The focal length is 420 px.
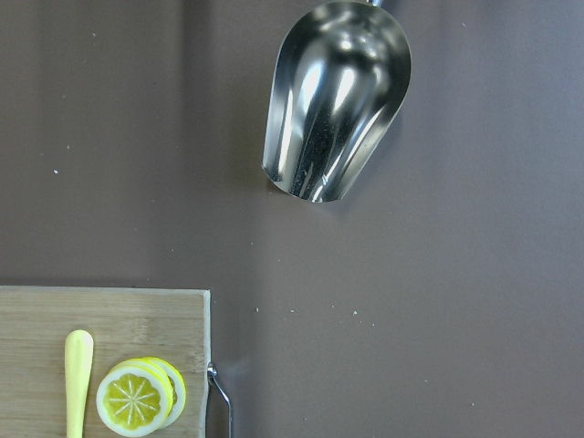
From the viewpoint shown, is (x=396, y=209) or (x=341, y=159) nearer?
(x=341, y=159)

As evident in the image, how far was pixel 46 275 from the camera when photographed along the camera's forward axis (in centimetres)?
36.2

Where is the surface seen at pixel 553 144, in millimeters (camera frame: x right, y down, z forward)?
(208, -59, 337)

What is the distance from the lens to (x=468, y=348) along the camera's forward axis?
1.134ft

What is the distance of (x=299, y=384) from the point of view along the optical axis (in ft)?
1.161

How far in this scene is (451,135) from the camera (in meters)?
0.341

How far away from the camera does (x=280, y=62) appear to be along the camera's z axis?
1.010ft

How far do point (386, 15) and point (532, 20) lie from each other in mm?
133

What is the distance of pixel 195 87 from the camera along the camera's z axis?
0.351 meters

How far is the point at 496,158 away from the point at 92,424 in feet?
1.294

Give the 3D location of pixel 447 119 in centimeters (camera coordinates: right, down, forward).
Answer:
(12.5, -7.9, 34.1)

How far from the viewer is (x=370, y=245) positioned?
347 millimetres

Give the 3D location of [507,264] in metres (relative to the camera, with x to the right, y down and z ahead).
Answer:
(0.174, 0.038, 0.342)

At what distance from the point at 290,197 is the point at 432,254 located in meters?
0.125

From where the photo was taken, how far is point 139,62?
35.2cm

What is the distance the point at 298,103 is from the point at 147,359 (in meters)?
0.236

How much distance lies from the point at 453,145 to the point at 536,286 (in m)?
0.133

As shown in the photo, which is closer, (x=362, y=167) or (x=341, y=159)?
(x=341, y=159)

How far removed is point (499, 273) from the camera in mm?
343
